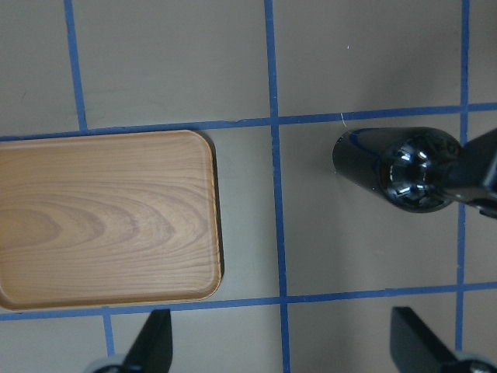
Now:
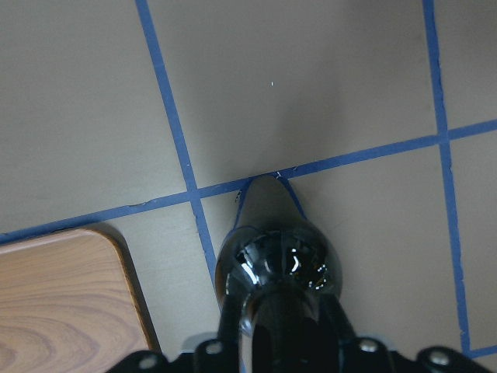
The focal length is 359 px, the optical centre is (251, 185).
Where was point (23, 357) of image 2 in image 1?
[111, 231]
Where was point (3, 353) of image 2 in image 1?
[96, 225]
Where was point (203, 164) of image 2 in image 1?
[286, 98]
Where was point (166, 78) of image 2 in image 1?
[273, 30]
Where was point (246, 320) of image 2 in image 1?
moved
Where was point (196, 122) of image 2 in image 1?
[288, 66]
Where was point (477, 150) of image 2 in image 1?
[487, 122]
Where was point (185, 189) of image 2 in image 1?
[268, 116]
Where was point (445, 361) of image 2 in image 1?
on the gripper
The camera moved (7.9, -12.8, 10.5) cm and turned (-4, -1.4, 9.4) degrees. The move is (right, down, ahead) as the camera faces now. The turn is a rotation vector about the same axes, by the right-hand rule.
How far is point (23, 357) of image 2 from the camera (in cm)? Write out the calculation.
Match in image 1: (111, 231)
Lens distortion: small
With the camera's turn undone = (111, 231) rotated by (4, 1.4, -9.4) degrees = (129, 227)
Disparity in y = 227 − 357 = -130 px
Pixels from centre = 227 − 185 = 42 px
Depth = (focal length × move down − pixels from centre × move ahead) / disparity = (359 × (-12.8) − 42 × 10.5) / (-130) = (-4595.2 − 441) / (-130) = -5036.2 / (-130) = 38.7 cm
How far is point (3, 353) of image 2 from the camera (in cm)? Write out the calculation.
Match in image 1: (96, 225)
Lens distortion: small
With the camera's turn undone = (96, 225) rotated by (4, 1.4, -9.4) degrees = (114, 223)
Disparity in y = 223 − 353 = -130 px
Pixels from centre = 223 − 185 = 38 px
Depth = (focal length × move down − pixels from centre × move ahead) / disparity = (359 × (-12.8) − 38 × 10.5) / (-130) = (-4595.2 − 399) / (-130) = -4994.2 / (-130) = 38.4 cm
